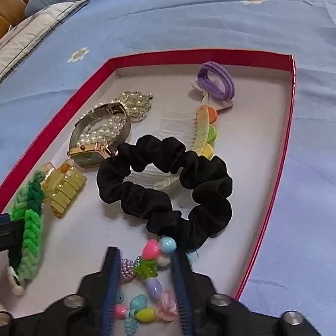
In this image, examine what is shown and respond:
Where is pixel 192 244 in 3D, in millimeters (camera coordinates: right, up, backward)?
(14, -42, -130)

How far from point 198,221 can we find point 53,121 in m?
0.181

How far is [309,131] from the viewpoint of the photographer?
0.536 feet

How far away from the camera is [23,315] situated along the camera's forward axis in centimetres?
13.4

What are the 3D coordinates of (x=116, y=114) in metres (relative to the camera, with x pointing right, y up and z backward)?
(-0.046, 0.049, -0.219)

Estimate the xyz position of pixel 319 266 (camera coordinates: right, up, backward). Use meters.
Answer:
(0.085, -0.051, -0.109)

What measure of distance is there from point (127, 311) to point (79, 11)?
2.647ft

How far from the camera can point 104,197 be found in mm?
154

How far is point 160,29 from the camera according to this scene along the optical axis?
0.338 meters

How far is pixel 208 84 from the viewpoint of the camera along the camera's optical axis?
0.209 meters

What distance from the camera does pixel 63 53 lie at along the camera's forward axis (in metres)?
0.430

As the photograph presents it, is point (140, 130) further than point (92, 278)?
Yes

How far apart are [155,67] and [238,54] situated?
96mm

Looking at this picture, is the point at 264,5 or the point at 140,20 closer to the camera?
the point at 264,5

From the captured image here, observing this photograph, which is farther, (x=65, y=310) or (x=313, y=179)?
(x=313, y=179)

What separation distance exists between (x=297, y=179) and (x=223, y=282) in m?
0.080

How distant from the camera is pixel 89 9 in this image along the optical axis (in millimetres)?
601

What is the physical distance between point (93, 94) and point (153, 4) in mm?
306

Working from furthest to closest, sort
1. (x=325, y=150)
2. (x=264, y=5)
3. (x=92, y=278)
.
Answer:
(x=264, y=5) > (x=325, y=150) > (x=92, y=278)

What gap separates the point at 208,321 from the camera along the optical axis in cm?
7.0

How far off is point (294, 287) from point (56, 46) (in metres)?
0.607

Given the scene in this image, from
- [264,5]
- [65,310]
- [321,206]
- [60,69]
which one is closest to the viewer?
[65,310]

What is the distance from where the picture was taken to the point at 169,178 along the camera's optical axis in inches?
6.03
